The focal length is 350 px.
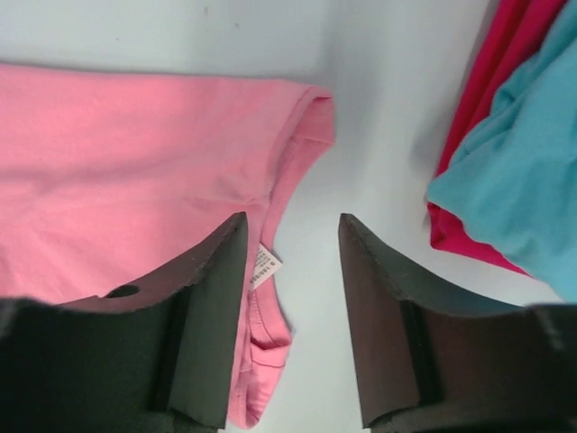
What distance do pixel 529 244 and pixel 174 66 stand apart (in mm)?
219

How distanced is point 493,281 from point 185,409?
0.228 meters

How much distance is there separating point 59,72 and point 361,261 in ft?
0.725

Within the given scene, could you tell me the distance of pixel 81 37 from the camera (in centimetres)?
20.8

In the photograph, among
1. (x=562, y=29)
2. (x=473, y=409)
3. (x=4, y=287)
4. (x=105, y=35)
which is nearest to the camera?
(x=473, y=409)

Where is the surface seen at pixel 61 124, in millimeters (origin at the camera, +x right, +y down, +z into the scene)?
(-144, -59, 218)

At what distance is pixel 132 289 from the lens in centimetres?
7.5

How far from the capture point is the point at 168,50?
20.8 cm

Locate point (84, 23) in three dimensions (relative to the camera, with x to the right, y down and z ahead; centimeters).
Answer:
(-12.2, -11.5, 20.4)

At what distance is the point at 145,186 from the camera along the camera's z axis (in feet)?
0.740

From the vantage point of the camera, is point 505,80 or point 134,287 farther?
point 505,80

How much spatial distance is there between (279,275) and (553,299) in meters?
0.189

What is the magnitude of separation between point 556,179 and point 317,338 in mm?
175

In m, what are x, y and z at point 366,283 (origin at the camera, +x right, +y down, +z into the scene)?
(0.021, 0.018, 0.099)

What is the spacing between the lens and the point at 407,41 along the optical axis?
20.0cm

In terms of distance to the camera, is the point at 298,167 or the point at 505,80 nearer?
the point at 505,80

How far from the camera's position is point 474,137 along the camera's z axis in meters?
0.178

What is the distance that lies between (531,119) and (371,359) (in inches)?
5.41

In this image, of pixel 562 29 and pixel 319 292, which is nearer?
pixel 562 29

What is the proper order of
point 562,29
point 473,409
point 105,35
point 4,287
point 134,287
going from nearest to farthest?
point 473,409 < point 134,287 < point 562,29 < point 105,35 < point 4,287

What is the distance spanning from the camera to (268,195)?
22.4 cm

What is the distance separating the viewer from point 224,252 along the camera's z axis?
10.7 centimetres

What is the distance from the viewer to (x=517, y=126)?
0.160 m
